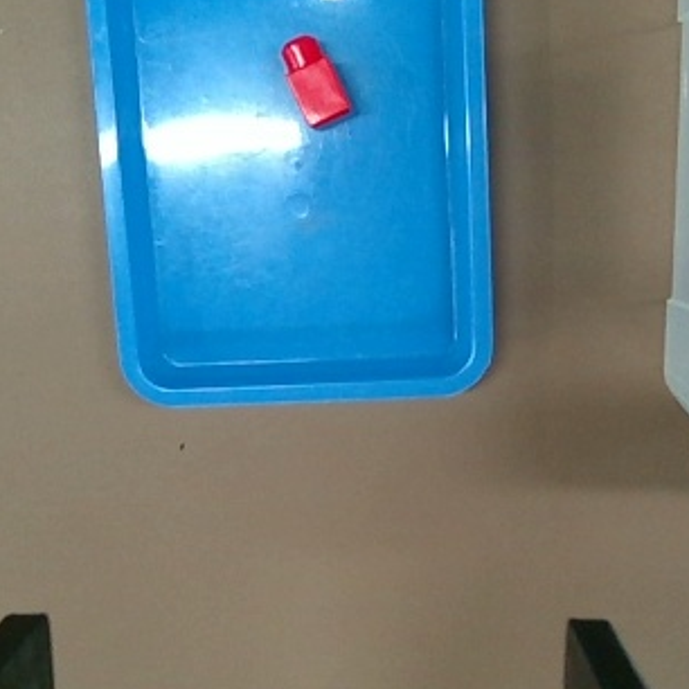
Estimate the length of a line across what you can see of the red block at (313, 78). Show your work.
Actual size: about 6.3 cm
Opposite edges: (293, 38), (335, 123)
Size in the image = sqrt((335 - 293)^2 + (123 - 38)^2) = 95 px
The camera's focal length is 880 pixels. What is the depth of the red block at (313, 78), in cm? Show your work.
Distance = focal length * actual size / size in the image = 880 * 6.3 / 95 = 58.4 cm
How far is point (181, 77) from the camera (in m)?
0.615
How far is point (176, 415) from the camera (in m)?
0.656
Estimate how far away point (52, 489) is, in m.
0.670
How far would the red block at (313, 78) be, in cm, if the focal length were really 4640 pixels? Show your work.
Distance = focal length * actual size / size in the image = 4640 * 6.3 / 95 = 307.7 cm
